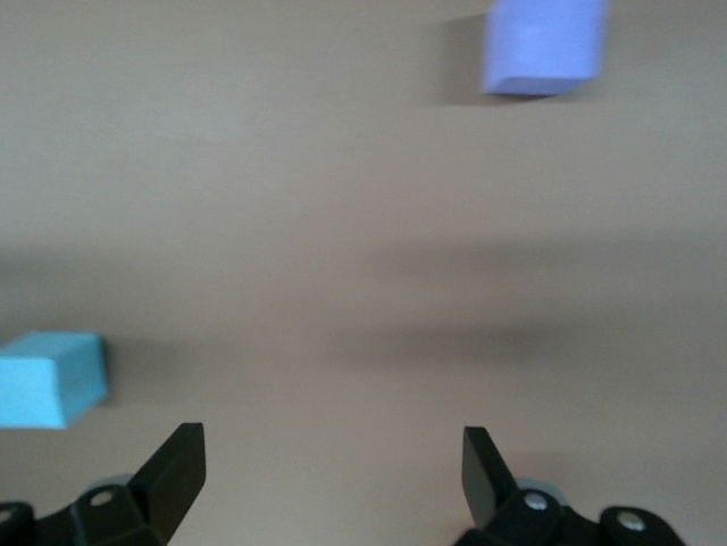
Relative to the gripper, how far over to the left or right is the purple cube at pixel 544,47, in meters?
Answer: 0.131 m to the right, more or less.
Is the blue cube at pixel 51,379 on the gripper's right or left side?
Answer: For the blue cube at pixel 51,379, it's left.
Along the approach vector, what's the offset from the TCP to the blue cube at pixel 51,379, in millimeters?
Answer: Approximately 185 mm.
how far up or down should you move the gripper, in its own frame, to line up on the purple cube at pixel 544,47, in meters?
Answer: You'd move 0.195 m up.
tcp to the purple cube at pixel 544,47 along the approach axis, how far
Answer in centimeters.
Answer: The purple cube at pixel 544,47: 15.0 cm.
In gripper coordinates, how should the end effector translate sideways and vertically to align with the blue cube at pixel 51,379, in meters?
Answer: Move the gripper 0.241 m to the left and 0.046 m down.
